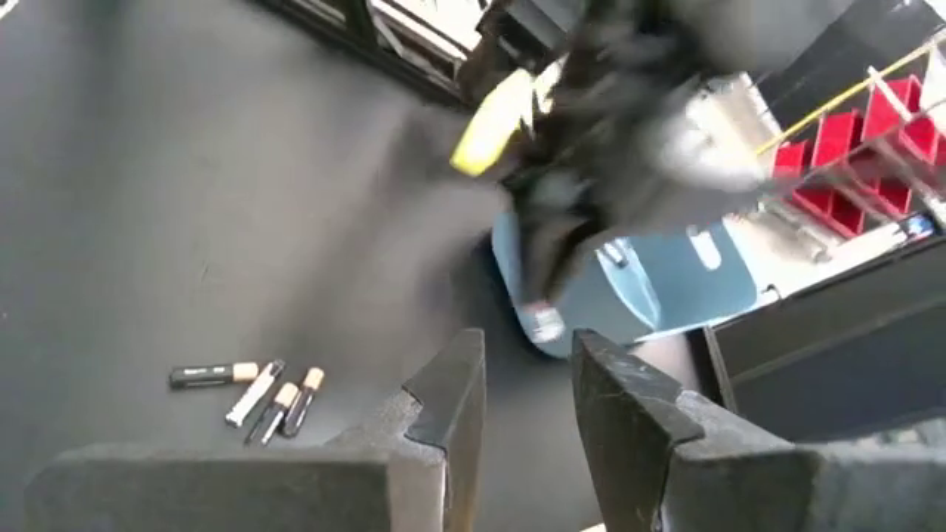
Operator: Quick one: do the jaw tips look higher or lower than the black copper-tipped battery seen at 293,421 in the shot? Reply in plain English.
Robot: The jaw tips are higher in the shot.
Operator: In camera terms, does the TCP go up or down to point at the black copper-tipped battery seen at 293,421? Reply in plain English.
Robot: Down, in its own frame.
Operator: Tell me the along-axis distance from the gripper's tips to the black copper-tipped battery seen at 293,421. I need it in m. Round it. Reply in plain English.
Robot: Approx. 0.14m.
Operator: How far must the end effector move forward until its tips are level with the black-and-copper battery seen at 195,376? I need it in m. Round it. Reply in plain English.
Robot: Approx. 0.13m.
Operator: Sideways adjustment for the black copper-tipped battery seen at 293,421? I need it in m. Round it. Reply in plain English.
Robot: My estimate is 0.12m left.
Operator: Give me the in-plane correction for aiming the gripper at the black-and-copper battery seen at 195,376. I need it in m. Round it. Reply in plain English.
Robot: That's 0.17m left and 0.09m down.
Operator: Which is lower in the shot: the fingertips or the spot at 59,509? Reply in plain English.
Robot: In the shot, the spot at 59,509 appears lower than the fingertips.
